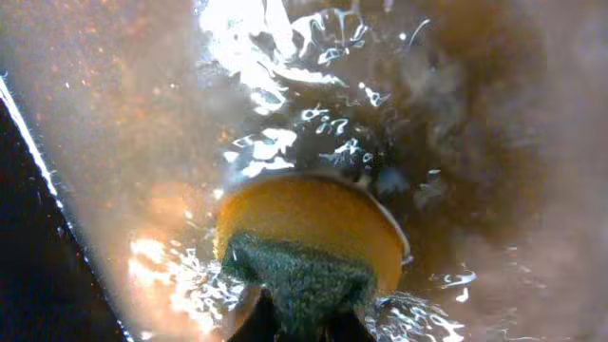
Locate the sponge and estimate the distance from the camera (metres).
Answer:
(305,228), 0.076 metres

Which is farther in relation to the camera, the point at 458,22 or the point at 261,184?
the point at 261,184

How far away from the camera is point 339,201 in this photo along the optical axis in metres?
0.080

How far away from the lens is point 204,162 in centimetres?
9.0

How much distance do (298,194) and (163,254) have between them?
0.179ft

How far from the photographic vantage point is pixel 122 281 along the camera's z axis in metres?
0.109

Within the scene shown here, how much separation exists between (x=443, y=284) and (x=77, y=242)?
121mm

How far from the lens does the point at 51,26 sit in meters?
0.084

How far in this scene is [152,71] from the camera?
8.3 centimetres

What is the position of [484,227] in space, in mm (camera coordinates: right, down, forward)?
(49, 15, 82)

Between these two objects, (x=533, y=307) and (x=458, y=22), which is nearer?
(x=458, y=22)

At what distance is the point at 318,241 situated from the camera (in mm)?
74

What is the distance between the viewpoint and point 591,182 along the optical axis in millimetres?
74

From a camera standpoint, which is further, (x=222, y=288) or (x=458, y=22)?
(x=222, y=288)

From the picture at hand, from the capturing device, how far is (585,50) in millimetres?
66

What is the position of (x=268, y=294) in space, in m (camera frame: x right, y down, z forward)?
(-0.008, 0.029, 0.072)

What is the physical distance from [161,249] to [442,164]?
3.55 inches

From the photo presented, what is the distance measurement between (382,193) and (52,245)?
108 millimetres
